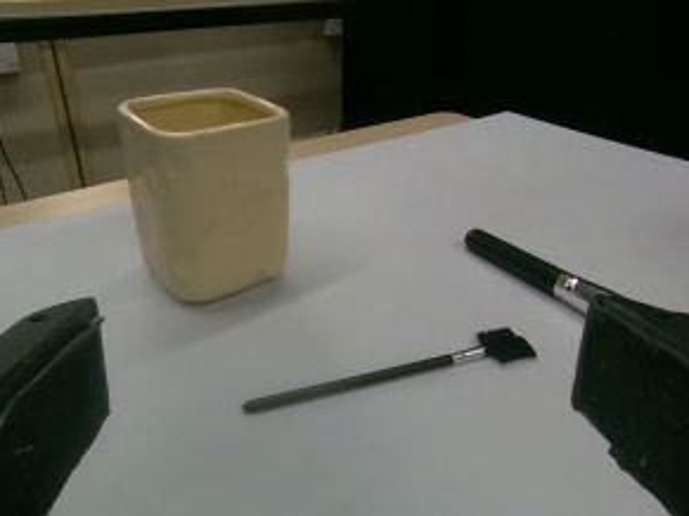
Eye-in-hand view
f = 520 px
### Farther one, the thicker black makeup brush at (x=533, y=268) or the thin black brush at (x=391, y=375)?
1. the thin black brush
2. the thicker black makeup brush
2. the thicker black makeup brush

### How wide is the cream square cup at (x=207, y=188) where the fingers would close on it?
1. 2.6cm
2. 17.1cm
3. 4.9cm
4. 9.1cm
4. 9.1cm

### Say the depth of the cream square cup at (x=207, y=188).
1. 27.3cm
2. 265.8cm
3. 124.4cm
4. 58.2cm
1. 27.3cm

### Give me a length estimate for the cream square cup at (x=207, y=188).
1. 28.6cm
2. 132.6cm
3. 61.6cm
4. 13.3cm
4. 13.3cm

